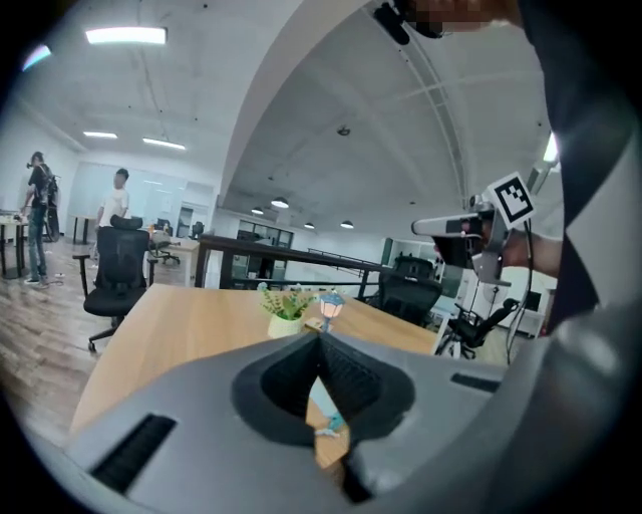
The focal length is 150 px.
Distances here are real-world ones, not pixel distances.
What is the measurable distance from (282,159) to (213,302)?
4.291 meters

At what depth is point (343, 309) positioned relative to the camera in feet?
2.767

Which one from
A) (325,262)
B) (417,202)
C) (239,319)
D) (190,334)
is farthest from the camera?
(417,202)

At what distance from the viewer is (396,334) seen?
60.8cm

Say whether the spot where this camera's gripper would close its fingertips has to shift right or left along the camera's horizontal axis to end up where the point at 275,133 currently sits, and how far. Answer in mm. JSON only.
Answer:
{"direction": "left", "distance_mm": 954}

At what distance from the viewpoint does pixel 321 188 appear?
5119 mm

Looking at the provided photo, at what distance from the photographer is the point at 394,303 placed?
119.1cm

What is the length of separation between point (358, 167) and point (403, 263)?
3448mm

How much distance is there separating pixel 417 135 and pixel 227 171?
140.23 inches

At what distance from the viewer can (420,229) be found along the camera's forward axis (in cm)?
21.0

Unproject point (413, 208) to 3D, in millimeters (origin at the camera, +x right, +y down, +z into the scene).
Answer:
(3411, -1738, 4768)

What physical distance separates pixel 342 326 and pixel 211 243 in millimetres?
791

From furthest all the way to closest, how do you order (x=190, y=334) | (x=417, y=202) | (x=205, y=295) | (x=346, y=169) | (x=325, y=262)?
(x=417, y=202) → (x=346, y=169) → (x=325, y=262) → (x=205, y=295) → (x=190, y=334)

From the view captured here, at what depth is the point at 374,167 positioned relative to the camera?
3405mm

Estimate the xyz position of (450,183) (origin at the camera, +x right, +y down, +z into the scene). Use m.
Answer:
(3.459, -1.926, 2.975)

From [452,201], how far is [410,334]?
17.466 ft

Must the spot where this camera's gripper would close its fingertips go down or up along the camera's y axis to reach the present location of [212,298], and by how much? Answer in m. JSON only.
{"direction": "down", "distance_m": 0.136}

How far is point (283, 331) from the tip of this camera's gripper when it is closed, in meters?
0.381

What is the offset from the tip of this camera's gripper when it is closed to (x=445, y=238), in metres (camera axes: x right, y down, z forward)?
(0.200, -0.083, 0.094)

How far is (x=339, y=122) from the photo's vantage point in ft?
7.407

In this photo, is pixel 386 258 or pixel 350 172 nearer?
pixel 350 172

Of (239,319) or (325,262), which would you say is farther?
(325,262)

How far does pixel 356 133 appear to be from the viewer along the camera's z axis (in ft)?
7.989

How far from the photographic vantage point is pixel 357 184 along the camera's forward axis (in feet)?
14.519

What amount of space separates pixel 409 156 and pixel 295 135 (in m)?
2.543

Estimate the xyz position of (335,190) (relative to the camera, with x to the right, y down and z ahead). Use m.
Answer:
(0.598, -2.359, 5.083)
